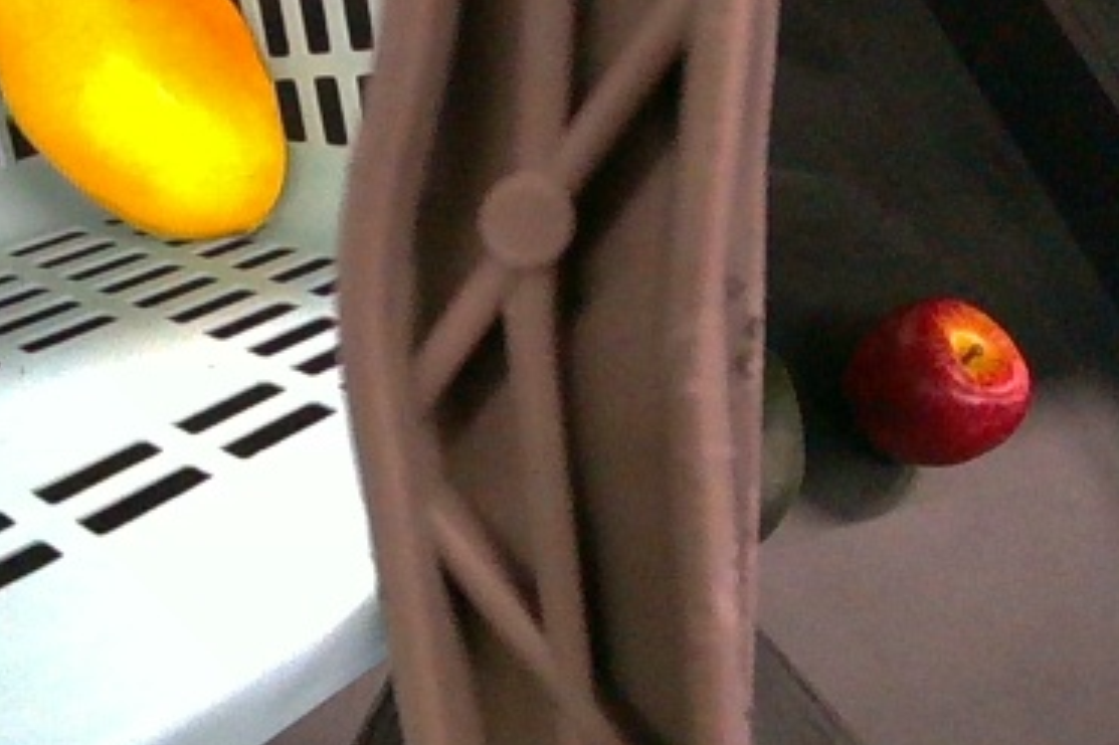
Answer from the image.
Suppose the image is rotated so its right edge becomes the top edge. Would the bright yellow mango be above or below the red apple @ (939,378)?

below

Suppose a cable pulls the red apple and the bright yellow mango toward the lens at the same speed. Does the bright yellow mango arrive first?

yes

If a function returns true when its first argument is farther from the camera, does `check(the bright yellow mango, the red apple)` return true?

no

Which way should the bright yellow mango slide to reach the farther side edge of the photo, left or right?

right

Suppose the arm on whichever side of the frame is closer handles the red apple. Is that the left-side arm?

no

